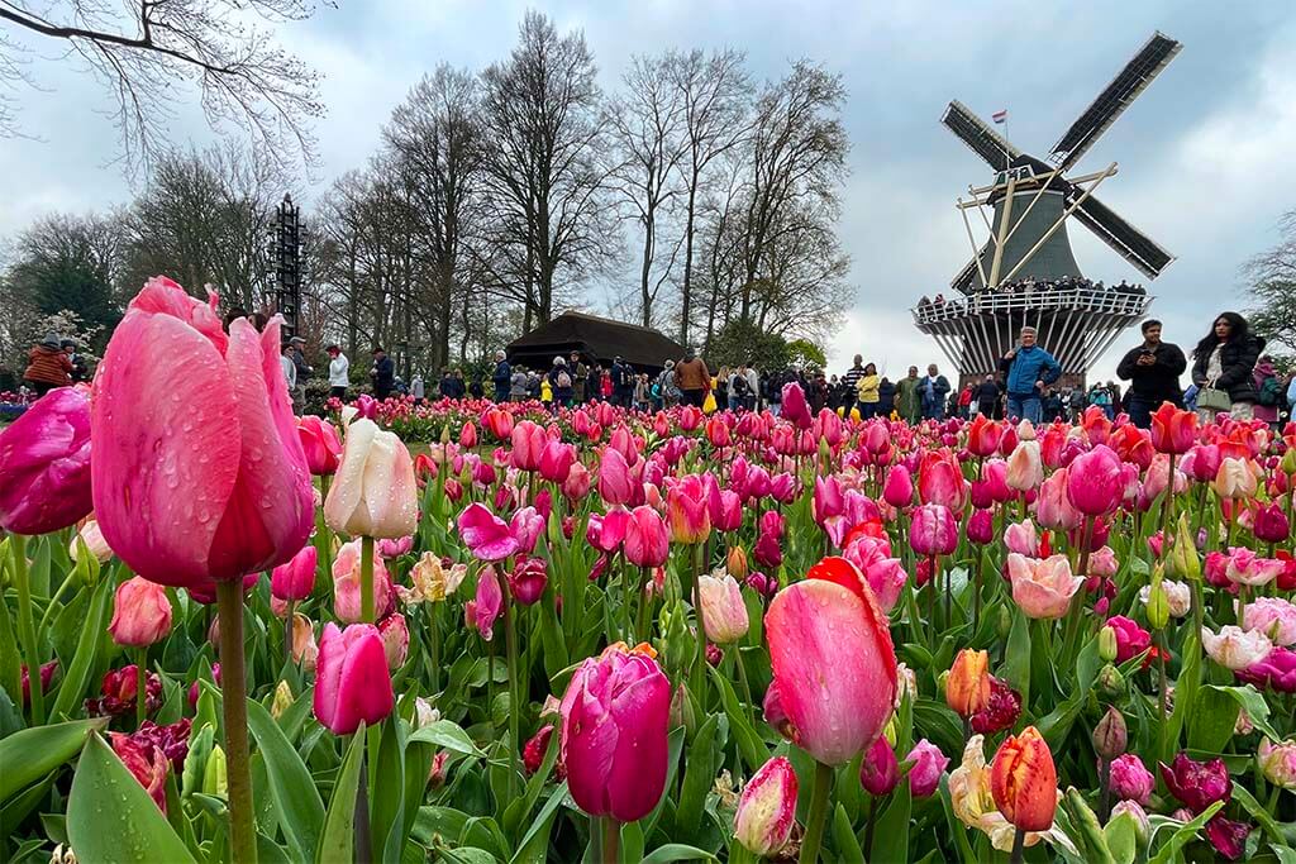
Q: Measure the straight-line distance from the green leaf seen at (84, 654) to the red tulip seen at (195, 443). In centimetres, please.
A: About 28.4 cm.
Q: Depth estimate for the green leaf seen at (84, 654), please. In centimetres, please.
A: 46.8 cm or so.
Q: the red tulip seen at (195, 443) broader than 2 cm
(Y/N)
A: Y
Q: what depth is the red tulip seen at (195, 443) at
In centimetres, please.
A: It's about 24.3 cm away.
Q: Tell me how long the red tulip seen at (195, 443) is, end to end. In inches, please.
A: Looks like 2.8 in.
